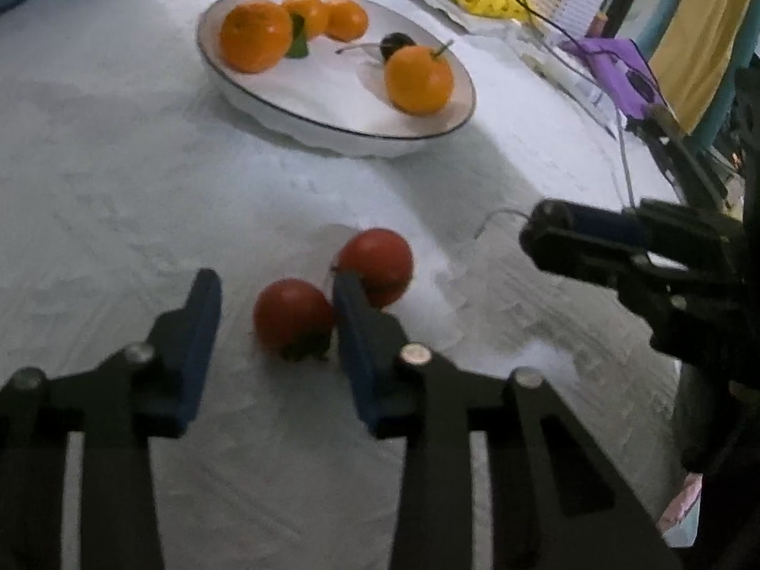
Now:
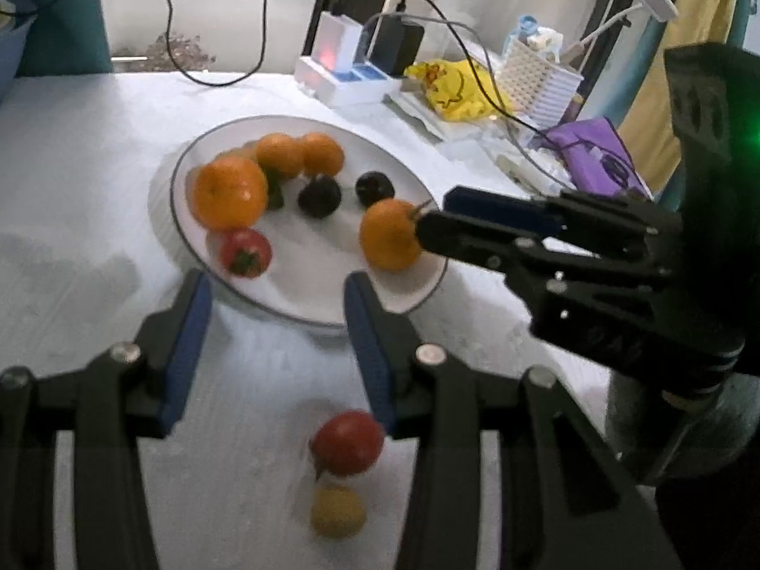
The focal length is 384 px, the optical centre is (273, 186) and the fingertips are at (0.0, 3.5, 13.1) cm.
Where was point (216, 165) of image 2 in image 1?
[243, 4]
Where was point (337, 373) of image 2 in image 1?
[365, 196]
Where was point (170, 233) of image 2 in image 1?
[198, 72]
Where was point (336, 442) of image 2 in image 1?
[361, 256]
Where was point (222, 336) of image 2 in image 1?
[244, 158]
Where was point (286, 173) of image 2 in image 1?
[311, 27]
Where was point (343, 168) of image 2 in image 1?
[368, 29]
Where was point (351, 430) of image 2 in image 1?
[377, 245]
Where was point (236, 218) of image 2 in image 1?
[260, 46]
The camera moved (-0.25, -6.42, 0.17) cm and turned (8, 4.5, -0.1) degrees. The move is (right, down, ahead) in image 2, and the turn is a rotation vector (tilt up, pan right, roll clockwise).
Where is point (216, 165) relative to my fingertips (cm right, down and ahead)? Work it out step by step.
Same point in image 1: (243, 4)
Lens distortion: too large to triangulate
Depth ~ 21.1 cm
Right of the camera = (x - centre x) * depth / focal length = (216 - 273) * 21.1 / 384 = -3.1 cm
Down from the camera = (y - centre y) * depth / focal length = (165 - 186) * 21.1 / 384 = -1.2 cm
From the fingertips = (right, down, depth) - fingertips = (-3.1, -1.2, 21.1) - (0.0, 3.5, 13.1) = (-3.1, -4.7, 8.0) cm
Would closing now pinch that exact spot? no
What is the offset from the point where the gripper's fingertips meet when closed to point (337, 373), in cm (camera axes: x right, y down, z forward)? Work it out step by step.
Same point in image 1: (365, 196)
Lens distortion: too large to triangulate
Depth ~ 17.7 cm
Right of the camera ~ 3.2 cm
Down from the camera ~ 9.6 cm
From the fingertips = (right, down, depth) - fingertips = (3.2, 9.6, 17.7) - (0.0, 3.5, 13.1) = (3.2, 6.1, 4.6) cm
Would closing now pinch that exact spot? no
